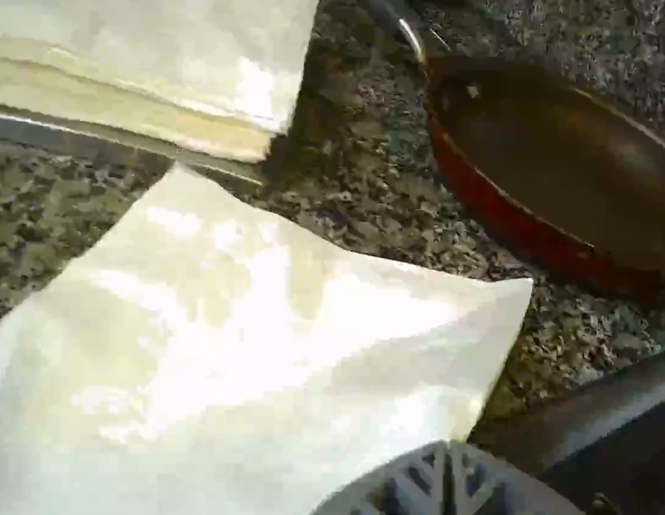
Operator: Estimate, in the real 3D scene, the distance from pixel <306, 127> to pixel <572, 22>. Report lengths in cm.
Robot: It's about 30.5 cm.
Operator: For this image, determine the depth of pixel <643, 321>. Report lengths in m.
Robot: Approximately 0.286 m.
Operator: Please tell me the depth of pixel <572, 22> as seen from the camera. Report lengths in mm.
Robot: The depth is 493 mm.
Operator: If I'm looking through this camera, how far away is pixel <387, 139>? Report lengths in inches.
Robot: I'd estimate 13.9 in.
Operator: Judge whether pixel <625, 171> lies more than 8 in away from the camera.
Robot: yes
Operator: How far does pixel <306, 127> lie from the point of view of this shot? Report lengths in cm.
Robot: Estimated at 33.7 cm.
